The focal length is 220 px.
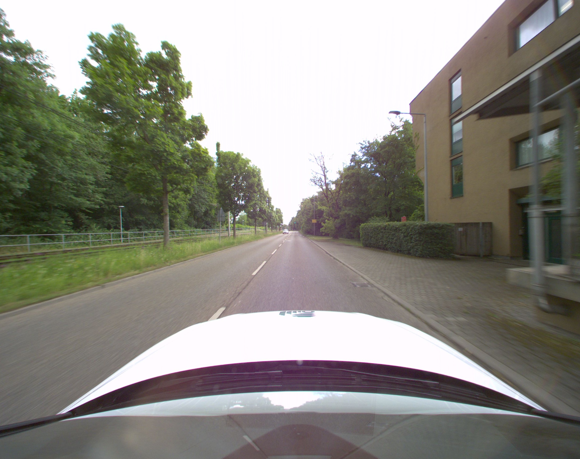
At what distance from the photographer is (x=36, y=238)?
662 inches

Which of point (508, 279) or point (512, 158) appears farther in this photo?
point (512, 158)

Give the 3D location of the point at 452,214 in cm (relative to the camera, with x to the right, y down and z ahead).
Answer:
(1087, -94, 1491)

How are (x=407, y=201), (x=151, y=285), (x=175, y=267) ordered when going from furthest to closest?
(x=407, y=201), (x=175, y=267), (x=151, y=285)

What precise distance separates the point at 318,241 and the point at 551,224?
18126 millimetres

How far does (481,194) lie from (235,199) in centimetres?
2107

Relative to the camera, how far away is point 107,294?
511 cm

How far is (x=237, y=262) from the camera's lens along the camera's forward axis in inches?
401

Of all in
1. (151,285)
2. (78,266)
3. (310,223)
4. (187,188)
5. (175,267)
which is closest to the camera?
(151,285)

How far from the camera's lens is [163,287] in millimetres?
5679

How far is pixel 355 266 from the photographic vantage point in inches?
340

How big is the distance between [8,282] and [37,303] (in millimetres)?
2234

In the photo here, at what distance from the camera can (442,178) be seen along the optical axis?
52.0ft

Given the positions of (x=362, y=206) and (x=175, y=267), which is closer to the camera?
(x=175, y=267)

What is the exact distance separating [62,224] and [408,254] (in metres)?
27.0

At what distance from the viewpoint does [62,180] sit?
60.7 feet

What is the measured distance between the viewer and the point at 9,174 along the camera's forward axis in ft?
44.1

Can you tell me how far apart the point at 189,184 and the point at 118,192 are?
21.0 metres

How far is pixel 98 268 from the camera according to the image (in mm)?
6742

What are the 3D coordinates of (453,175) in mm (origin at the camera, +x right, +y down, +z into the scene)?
(10902, -3542, 14840)

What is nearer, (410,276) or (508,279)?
(508,279)

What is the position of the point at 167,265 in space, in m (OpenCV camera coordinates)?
(-5.17, 1.48, 8.86)

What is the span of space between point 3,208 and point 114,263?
16873 mm
